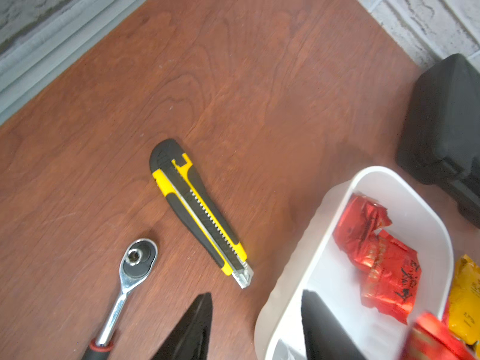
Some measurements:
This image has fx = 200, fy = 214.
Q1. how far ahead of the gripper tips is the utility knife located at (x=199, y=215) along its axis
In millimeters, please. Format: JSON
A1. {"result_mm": 108}

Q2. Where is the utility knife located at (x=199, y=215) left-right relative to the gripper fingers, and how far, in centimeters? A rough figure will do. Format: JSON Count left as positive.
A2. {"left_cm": 6}

